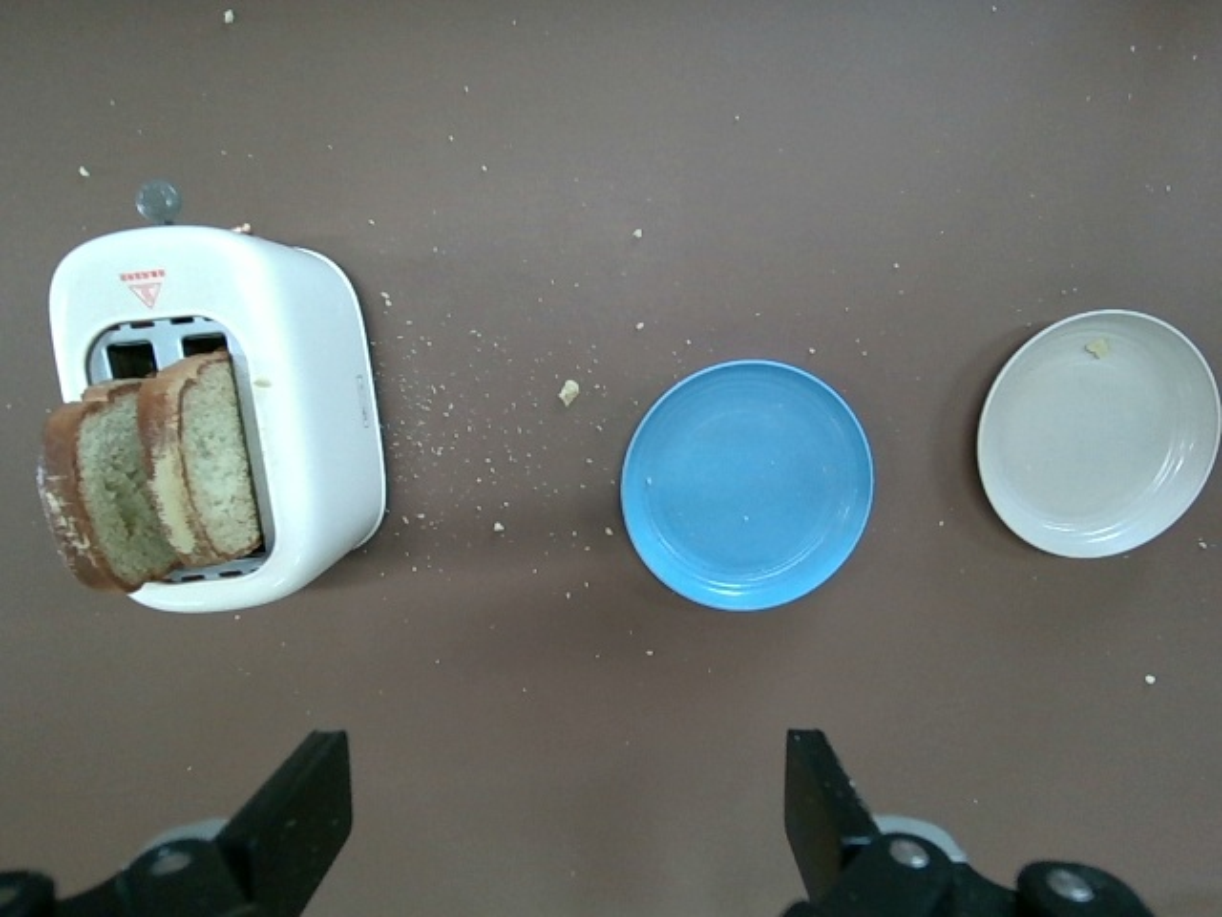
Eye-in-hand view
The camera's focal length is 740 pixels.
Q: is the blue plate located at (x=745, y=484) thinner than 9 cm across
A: no
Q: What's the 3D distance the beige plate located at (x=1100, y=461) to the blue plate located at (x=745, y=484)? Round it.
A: roughly 29 cm
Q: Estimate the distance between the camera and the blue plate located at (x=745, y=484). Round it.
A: roughly 59 cm
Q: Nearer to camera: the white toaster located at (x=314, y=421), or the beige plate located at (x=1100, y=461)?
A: the white toaster
